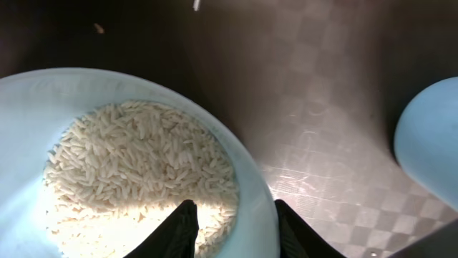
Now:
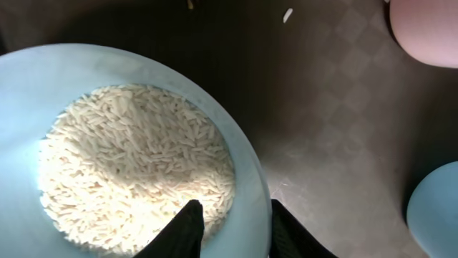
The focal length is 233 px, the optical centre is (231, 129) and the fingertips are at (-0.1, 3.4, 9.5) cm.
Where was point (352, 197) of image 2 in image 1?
[336, 158]
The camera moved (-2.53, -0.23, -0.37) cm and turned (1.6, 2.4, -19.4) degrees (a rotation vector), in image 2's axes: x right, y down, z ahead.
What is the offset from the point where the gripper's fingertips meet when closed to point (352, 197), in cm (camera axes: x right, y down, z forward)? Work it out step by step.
Match in image 1: (336, 158)
Lens distortion: small
Without the rotation = (336, 158) rotated by (-1.6, -2.4, 19.4) degrees = (309, 195)
Disparity in x = 309 - 352 = -43 px
Pixels from centre = 309 - 231 = 78 px
Depth = (focal length * move right - pixels from centre * move ahead) / disparity = (233 * (-2.53) - 78 * (-0.37)) / (-43) = (-589.49 - (-28.86)) / (-43) = -560.63 / (-43) = 13.0 cm
Right of the camera = (x - centre x) * depth / focal length = (352 - 231) * 13.0 / 233 = 6.8 cm
Down from the camera = (y - centre y) * depth / focal length = (197 - 129) * 13.0 / 233 = 3.8 cm
From the fingertips = (right, down, depth) - fingertips = (6.8, 3.8, 13.0) - (-0.1, 3.4, 9.5) = (6.9, 0.4, 3.5) cm
Would the fingertips close on that exact spot? no
